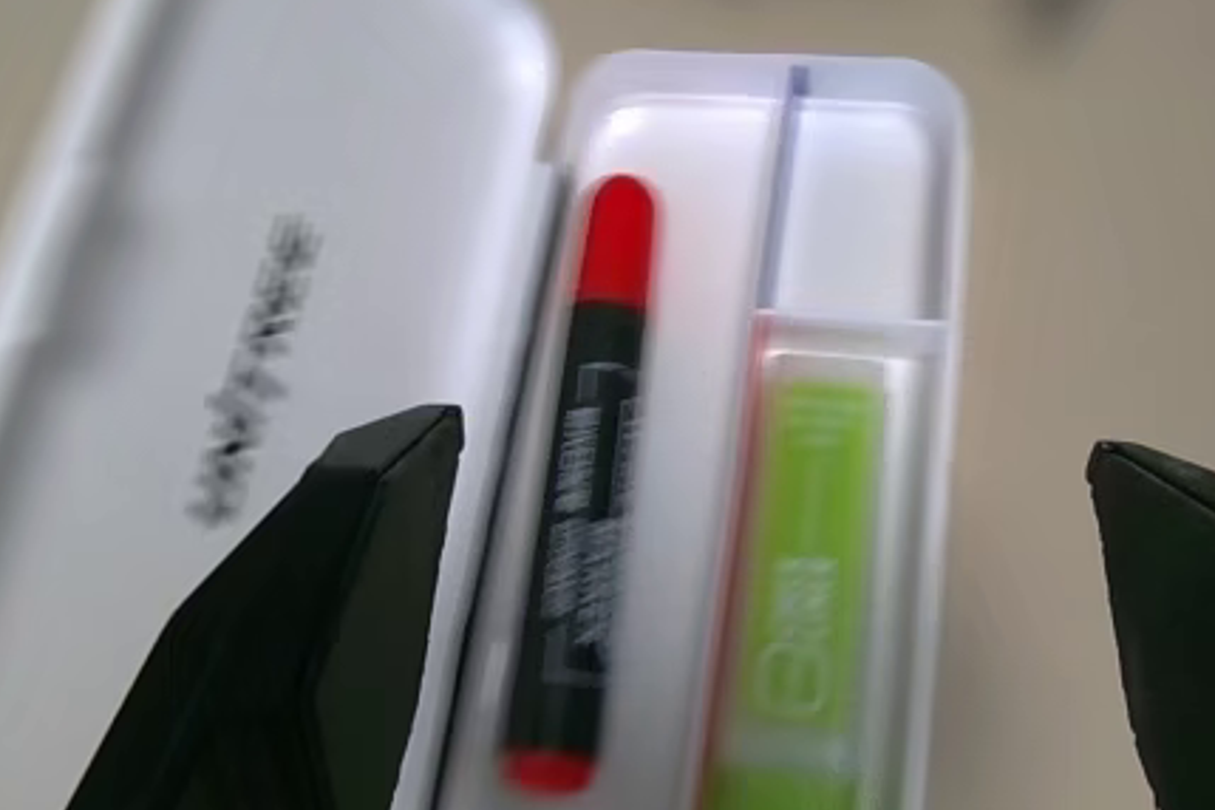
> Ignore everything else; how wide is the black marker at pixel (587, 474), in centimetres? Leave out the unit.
1.5
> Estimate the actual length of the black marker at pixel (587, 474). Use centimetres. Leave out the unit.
12.4
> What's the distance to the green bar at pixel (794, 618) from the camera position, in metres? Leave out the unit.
0.202
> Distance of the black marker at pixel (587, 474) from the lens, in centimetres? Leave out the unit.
21.4
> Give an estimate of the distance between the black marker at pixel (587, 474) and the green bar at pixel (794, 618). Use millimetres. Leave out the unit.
48
